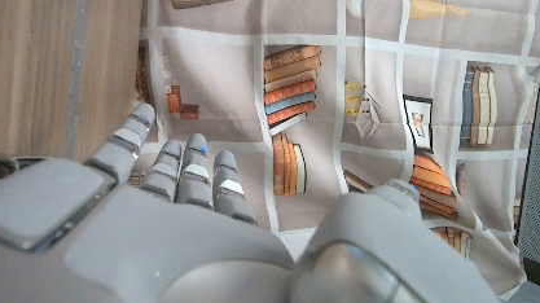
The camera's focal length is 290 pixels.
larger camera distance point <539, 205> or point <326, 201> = Point <539, 205>
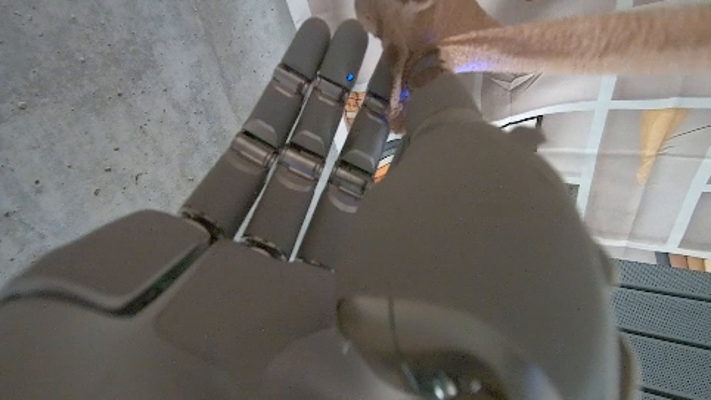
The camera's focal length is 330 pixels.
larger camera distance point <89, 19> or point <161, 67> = Point <161, 67>
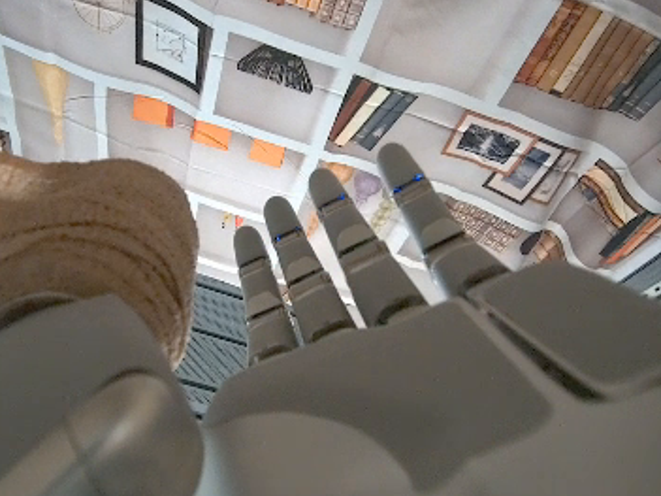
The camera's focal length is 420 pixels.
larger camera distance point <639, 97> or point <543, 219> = Point <543, 219>
